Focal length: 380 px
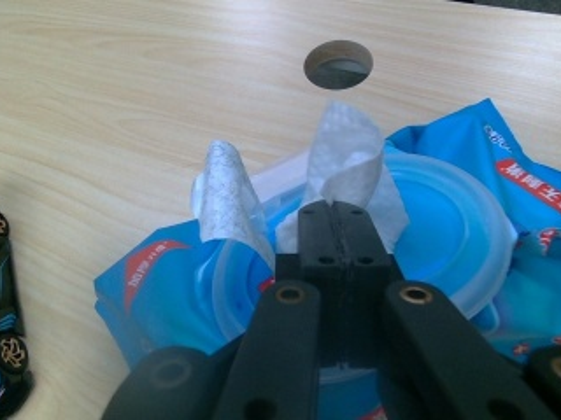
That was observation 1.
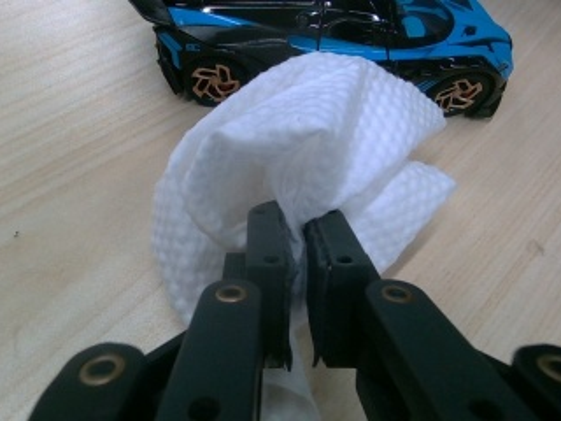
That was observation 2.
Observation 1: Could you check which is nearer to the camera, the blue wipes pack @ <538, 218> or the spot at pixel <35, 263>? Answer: The blue wipes pack @ <538, 218>
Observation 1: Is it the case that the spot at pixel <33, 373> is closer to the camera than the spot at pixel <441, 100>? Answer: Yes
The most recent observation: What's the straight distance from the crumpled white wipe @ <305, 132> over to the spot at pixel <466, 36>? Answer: 10.8 cm
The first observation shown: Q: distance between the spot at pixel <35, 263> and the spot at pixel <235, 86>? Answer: 17.6 cm
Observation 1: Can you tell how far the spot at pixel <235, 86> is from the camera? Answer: 28.0 cm
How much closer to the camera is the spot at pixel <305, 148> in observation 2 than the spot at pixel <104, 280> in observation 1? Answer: 9.1 cm
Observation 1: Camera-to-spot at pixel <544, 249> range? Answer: 14.2 cm
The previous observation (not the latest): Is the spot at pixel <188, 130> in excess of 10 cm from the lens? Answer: Yes
